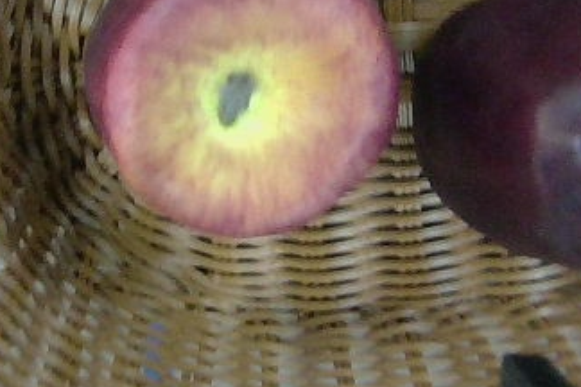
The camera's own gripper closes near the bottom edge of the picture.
shift to point the fingers at the dark purple apple at x=580, y=101	Right 7.6 cm / up 5.2 cm
the dark purple apple at x=580, y=101 depth from viewpoint	18.2 cm
